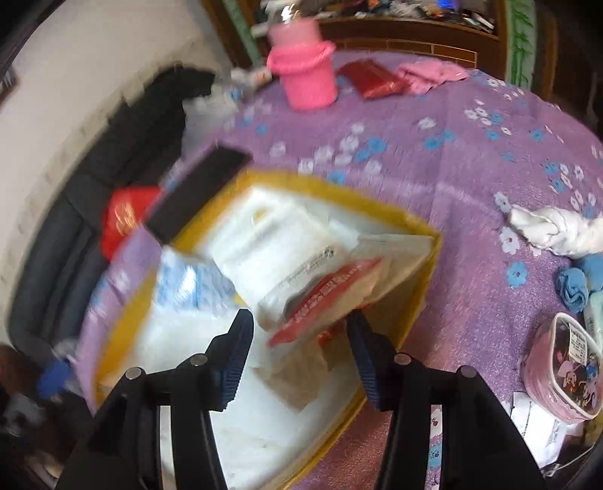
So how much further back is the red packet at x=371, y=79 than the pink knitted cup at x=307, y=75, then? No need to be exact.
4 centimeters
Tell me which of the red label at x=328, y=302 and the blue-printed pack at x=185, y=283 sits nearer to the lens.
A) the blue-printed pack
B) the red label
B
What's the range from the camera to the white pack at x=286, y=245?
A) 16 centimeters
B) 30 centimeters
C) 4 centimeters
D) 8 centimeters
A
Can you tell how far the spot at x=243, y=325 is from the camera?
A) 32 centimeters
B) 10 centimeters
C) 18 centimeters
B
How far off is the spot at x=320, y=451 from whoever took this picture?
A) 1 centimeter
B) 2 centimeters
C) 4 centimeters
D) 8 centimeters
D
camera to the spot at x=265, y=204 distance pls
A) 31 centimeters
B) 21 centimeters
B
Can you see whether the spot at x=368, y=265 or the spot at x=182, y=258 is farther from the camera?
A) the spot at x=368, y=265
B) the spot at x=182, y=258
B
